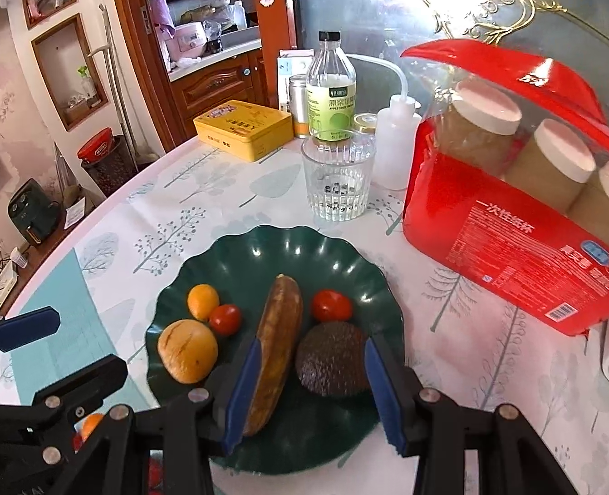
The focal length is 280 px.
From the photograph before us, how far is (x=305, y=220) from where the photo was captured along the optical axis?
34.2 cm

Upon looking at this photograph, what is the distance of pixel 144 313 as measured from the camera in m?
0.276

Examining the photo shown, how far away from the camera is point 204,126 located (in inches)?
18.23

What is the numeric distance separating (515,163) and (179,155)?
0.526m

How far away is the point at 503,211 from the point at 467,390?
163 millimetres

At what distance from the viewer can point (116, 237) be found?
0.359 meters

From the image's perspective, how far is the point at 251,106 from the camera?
476 mm

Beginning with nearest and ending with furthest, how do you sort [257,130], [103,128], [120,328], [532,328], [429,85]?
[429,85], [532,328], [120,328], [257,130], [103,128]

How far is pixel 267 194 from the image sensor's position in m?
0.378

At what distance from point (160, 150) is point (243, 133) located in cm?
110.7

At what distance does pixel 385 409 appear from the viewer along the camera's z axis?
0.077m

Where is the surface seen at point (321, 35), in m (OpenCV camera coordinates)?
(0.020, -0.294, 0.301)

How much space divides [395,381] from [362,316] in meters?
0.165

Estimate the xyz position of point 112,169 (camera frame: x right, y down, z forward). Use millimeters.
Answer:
(-918, -391, 1062)

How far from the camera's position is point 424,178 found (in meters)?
0.227

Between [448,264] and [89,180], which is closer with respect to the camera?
[448,264]

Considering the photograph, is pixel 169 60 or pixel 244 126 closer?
pixel 244 126
